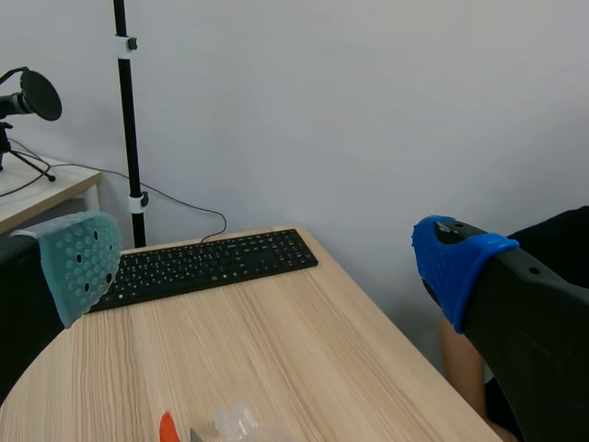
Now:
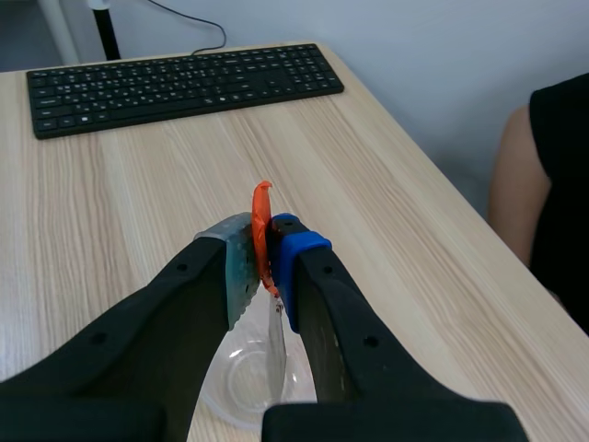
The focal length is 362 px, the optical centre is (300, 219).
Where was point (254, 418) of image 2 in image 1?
out of view
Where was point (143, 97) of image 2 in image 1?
[165, 277]
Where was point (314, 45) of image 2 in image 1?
[294, 230]
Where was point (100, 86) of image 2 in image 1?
[133, 269]
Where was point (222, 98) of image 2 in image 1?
[224, 275]
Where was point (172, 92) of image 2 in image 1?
[187, 272]
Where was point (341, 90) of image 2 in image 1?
[316, 264]
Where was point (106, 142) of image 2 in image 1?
[135, 314]
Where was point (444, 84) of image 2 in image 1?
[396, 253]
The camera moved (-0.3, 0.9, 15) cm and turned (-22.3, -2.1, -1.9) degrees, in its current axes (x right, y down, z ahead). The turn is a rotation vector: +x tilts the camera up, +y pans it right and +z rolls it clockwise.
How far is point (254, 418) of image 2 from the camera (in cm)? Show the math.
Same point in image 1: out of view, so can't triangulate
Depth by eye ≈ 28.0 cm
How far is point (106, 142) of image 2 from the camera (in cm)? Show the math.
Same point in image 1: (135, 314)
Lens distortion: small
Without the rotation = (135, 314) rotated by (22.3, 2.1, 1.9) degrees = (154, 165)
Disparity in x = 154 − 106 = 48 px
Pixels from centre = 154 − 300 = -146 px
Depth = (focal length × move right − pixels from centre × move ahead) ÷ disparity = (362 × (-0.3) − (-146) × 15) ÷ 48 = (-108.6 − (-2190)) ÷ 48 = 2081.4 ÷ 48 = 43.4 cm
